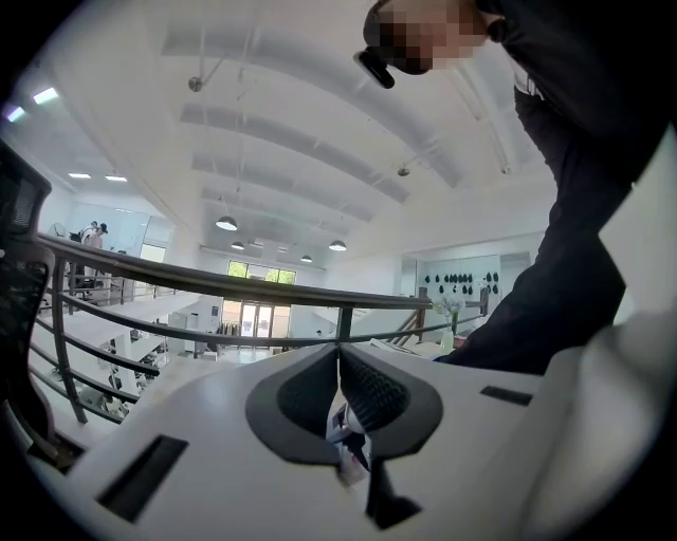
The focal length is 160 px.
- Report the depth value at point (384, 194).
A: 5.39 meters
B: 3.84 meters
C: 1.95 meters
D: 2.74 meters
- B
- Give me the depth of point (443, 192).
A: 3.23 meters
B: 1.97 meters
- A
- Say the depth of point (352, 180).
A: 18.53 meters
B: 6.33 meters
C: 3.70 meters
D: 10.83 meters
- C
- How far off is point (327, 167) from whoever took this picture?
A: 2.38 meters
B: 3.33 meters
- B
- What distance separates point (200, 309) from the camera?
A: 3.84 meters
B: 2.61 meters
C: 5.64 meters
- C
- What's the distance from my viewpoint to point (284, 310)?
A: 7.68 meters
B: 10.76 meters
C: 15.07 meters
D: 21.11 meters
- A
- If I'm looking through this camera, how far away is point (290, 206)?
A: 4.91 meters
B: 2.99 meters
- A
